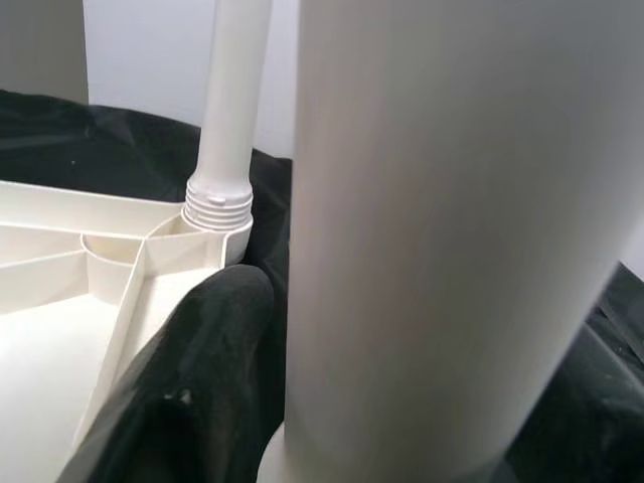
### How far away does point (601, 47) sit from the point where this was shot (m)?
0.04 m.

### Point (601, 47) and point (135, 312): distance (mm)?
Approximately 259 mm.

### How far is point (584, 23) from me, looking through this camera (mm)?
Depth: 42 mm.

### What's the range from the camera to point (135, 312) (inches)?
I'd estimate 10 in.

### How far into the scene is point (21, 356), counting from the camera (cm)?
About 21 cm.

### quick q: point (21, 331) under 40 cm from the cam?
yes

